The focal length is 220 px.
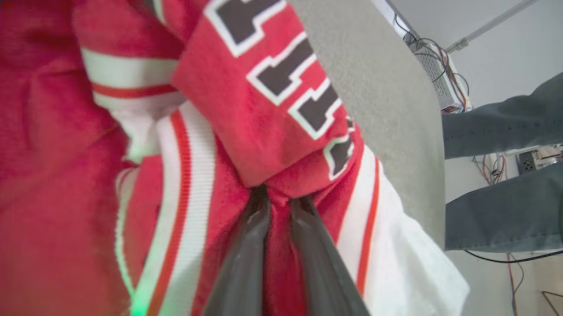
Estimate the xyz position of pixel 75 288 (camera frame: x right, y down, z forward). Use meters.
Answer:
(-0.072, 0.049, 0.073)

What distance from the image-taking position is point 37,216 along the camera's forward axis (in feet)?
0.236

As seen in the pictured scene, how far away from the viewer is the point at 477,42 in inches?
40.10

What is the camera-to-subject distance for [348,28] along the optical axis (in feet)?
0.772

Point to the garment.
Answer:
(264, 127)

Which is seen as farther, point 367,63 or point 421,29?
point 421,29

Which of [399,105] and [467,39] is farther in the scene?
[467,39]

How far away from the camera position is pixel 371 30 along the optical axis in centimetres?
27.1

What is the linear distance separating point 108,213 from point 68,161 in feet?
0.117

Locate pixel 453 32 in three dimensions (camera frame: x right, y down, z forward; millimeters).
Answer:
(848, -583, 1024)

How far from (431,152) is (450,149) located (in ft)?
1.983

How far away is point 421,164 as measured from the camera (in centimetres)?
24.0

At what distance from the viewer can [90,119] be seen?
9.8 centimetres

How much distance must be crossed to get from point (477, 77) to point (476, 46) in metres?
0.174

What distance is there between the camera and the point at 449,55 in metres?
1.081

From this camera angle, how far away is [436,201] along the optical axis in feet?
0.811

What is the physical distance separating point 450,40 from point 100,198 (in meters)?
1.459

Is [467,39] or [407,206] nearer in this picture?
[407,206]
